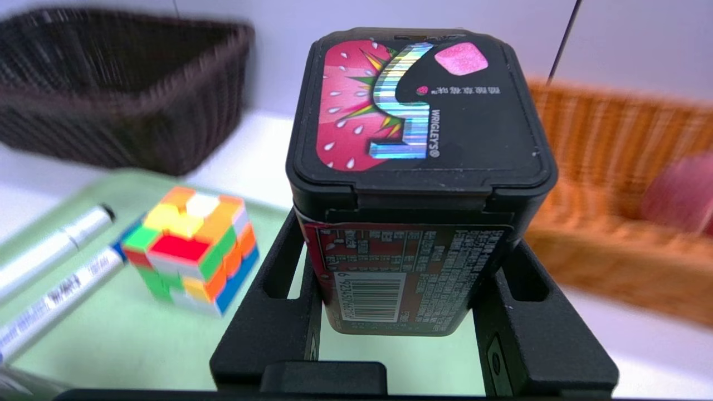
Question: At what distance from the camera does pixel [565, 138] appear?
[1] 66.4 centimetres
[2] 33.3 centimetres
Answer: 2

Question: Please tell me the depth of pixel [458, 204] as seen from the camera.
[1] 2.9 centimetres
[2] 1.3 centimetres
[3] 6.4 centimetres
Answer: 3

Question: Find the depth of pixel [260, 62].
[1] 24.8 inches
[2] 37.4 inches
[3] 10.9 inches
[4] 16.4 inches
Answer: 4

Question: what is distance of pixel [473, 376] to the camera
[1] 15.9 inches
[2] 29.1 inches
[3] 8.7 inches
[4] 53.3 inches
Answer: 3

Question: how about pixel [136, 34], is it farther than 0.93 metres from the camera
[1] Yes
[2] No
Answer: 2

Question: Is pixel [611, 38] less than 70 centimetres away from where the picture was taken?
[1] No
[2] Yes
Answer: 2

